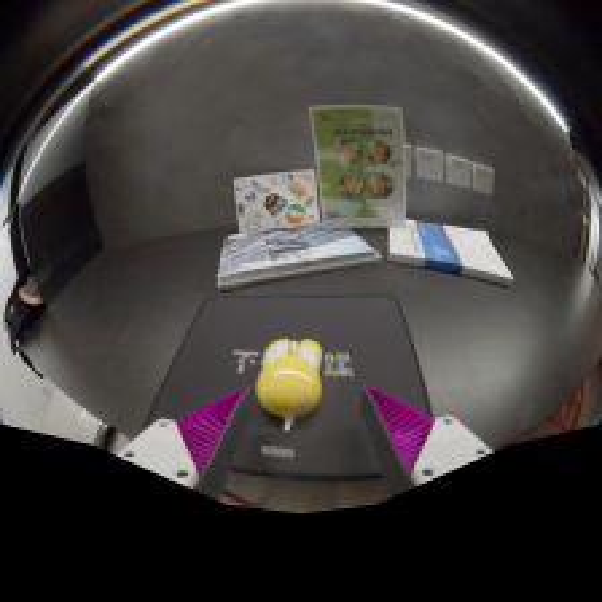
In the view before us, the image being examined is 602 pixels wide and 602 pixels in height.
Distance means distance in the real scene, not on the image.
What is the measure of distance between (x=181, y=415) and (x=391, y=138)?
2.045 feet

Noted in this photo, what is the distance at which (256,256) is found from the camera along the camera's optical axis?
0.45m

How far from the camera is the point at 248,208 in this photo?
55.8cm

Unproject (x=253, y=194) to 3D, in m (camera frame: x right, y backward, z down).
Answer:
(-0.121, -0.548, -0.268)

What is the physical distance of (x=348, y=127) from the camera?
1.340 ft

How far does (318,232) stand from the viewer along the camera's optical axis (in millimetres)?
534

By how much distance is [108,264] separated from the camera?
0.55 m

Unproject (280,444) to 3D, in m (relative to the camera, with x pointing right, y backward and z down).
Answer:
(-0.019, -0.183, 0.130)

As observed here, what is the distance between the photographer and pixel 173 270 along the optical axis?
45.9cm

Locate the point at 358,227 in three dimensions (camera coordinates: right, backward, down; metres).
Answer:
(0.141, -0.551, -0.181)

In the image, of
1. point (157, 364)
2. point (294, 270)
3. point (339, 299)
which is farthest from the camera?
point (294, 270)

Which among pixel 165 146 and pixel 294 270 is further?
pixel 165 146

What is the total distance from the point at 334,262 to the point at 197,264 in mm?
288

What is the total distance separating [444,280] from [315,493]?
39.67 inches

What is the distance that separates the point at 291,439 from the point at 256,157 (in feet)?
2.01

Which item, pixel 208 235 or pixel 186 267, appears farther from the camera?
pixel 208 235

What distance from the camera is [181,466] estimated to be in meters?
0.06

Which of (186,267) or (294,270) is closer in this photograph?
(294,270)

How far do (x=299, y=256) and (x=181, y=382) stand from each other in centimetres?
30.3

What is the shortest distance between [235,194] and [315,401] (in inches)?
22.98

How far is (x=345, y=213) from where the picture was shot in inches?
21.11

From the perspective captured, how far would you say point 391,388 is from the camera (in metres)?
0.22

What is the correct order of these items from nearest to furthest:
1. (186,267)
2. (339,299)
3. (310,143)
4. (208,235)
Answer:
(339,299) < (186,267) < (310,143) < (208,235)
